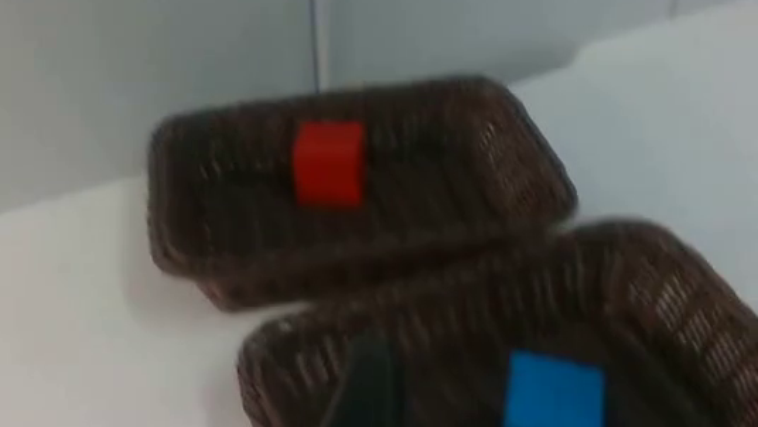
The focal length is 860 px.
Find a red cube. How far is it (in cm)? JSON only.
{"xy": [330, 161], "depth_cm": 64.7}
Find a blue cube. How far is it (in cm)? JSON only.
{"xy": [549, 414], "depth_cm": 46.2}
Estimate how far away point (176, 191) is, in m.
0.641
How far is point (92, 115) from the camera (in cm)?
69.4
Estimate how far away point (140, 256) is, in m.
0.666
